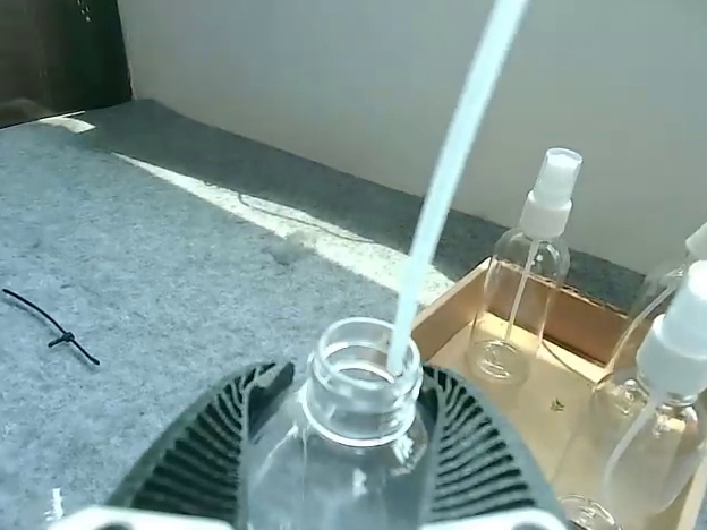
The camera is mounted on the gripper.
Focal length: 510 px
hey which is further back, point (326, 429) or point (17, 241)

It's point (17, 241).

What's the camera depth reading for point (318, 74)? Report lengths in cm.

About 52.9 centimeters.

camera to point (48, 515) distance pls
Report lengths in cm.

About 22.9 centimeters from the camera.

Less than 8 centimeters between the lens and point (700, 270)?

No

